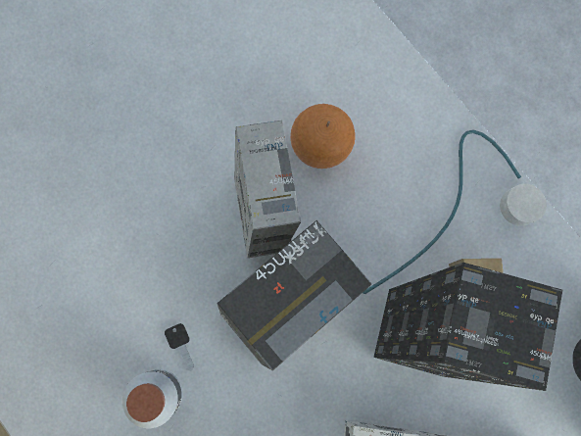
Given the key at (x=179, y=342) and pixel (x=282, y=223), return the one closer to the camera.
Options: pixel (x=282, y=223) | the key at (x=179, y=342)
pixel (x=282, y=223)
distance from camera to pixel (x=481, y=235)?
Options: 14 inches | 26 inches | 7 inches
26 inches
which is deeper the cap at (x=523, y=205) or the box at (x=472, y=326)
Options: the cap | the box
the cap
